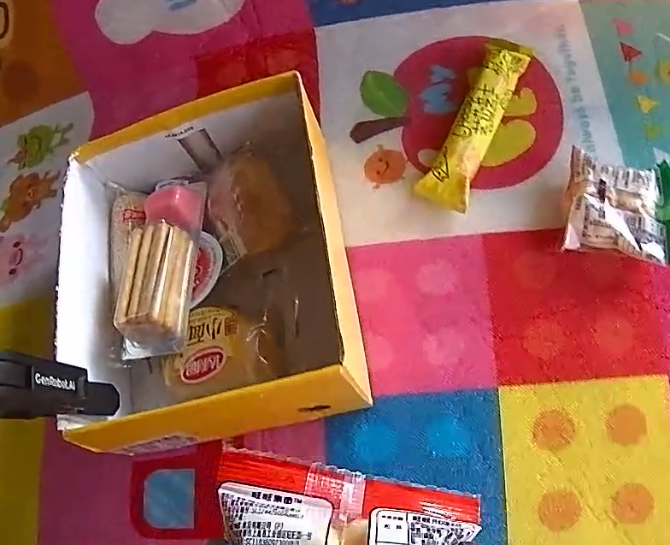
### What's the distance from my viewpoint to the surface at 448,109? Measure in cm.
About 42.1 centimetres.

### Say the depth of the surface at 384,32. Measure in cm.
About 45.4 centimetres.

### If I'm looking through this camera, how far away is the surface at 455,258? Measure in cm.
About 37.6 centimetres.

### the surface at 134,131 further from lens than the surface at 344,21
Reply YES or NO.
NO.

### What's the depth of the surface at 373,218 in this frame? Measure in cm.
About 40.2 centimetres.

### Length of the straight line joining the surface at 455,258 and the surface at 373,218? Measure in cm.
About 6.0 centimetres.

